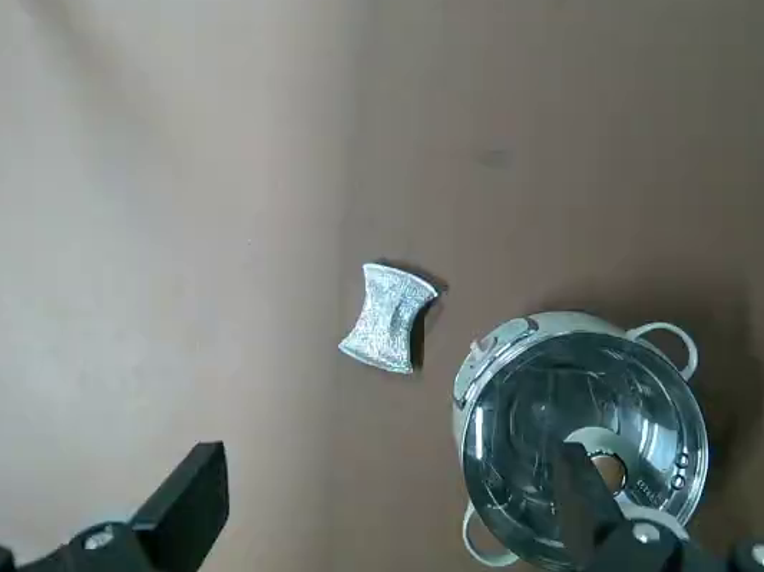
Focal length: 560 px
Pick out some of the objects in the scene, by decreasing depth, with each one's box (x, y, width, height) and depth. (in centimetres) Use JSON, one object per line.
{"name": "silver glitter sponge", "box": [338, 262, 101, 112], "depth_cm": 66.6}
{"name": "white pot with glass lid", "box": [453, 313, 255, 256], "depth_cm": 64.5}

